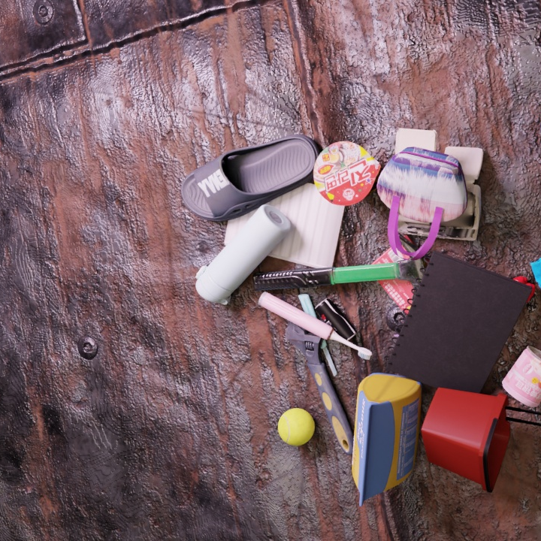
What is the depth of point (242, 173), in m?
1.149
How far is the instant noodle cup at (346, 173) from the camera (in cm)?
112.7
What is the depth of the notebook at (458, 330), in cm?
110.8
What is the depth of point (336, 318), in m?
1.190
